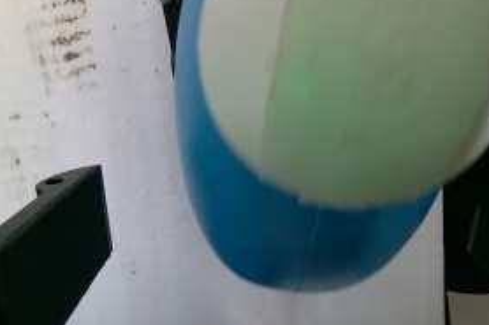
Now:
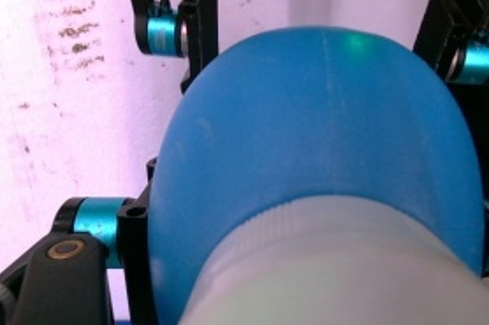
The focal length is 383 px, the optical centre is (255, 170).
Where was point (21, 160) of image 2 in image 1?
[12, 173]
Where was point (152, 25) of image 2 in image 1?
moved
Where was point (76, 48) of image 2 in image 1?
[68, 56]
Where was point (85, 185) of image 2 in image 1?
hidden
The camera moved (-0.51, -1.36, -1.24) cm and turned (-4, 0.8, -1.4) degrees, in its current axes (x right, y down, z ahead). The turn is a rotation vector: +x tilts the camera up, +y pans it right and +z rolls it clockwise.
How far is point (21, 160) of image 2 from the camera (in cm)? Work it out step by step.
Same point in image 1: (12, 173)
Lens distortion: small
Corrected for the turn = (12, 173) rotated by (4, -0.8, 1.4) degrees = (4, 140)
Shift in y = 140 - 160 = -20 px
Pixels from centre = 140 - 170 = -30 px
Depth = (focal length * move down - pixels from centre * move ahead) / shift = (383 * (-1.36) - (-30) * (-1.24)) / (-20) = (-520.88 - 37.2) / (-20) = -558.08 / (-20) = 27.9 cm
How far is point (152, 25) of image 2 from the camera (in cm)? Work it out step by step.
Same point in image 1: it moved, so can't triangulate
Depth: about 12.3 cm
